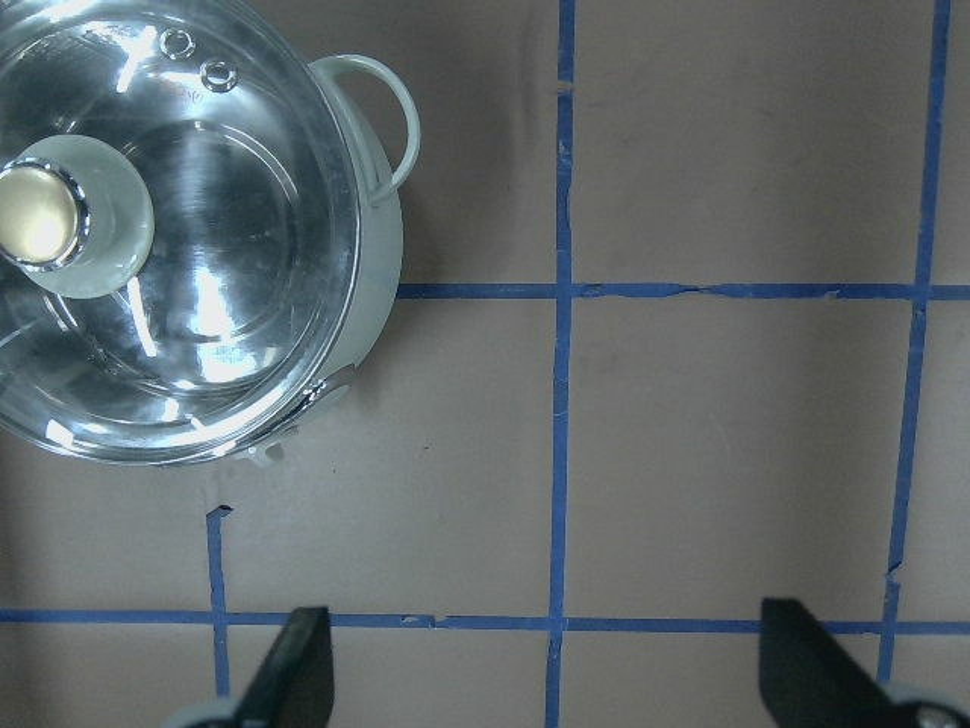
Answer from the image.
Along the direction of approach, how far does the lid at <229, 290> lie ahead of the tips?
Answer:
23.5 centimetres
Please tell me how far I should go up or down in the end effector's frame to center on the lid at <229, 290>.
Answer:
7.3 centimetres up
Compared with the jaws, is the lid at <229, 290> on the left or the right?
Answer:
left
